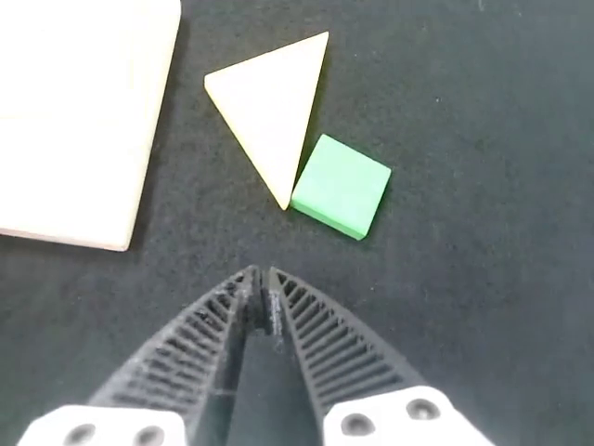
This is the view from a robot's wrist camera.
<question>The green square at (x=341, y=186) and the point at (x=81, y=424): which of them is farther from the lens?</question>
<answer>The green square at (x=341, y=186)</answer>
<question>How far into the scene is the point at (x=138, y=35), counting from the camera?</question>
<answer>18.7 centimetres</answer>
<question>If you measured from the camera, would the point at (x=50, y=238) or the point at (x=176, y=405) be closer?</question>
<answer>The point at (x=176, y=405)</answer>
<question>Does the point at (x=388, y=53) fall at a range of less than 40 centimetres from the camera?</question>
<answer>Yes</answer>
